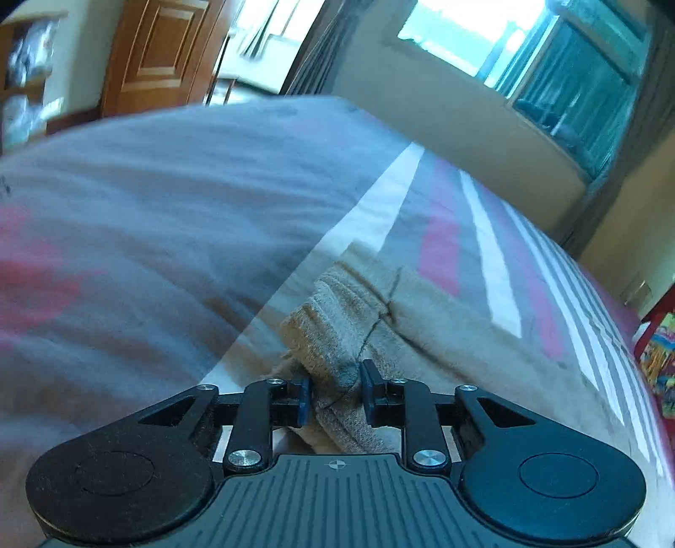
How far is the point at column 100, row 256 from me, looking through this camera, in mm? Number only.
147

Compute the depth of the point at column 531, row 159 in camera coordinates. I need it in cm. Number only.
147.3

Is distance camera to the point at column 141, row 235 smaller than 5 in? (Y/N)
N

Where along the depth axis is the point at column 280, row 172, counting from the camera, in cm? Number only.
32.2

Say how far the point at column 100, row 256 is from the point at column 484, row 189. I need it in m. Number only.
1.075

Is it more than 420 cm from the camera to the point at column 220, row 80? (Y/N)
N

